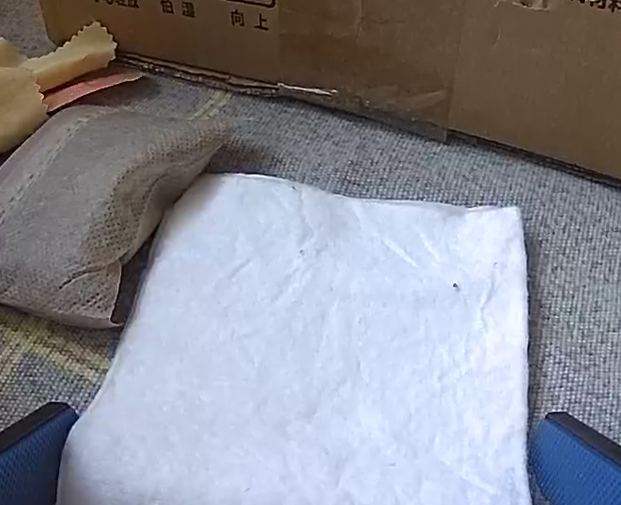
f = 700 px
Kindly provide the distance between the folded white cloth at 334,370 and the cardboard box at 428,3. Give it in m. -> Around 0.10 metres.
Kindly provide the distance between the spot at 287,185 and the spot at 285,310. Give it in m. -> Around 0.04 metres.
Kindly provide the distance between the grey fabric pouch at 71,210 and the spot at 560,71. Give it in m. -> Around 0.13 metres.
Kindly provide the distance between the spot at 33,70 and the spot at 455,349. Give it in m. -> Around 0.16 metres.
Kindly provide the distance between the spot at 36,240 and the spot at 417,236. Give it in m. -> Around 0.10 metres.
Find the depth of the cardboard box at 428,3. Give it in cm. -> Around 18 centimetres.
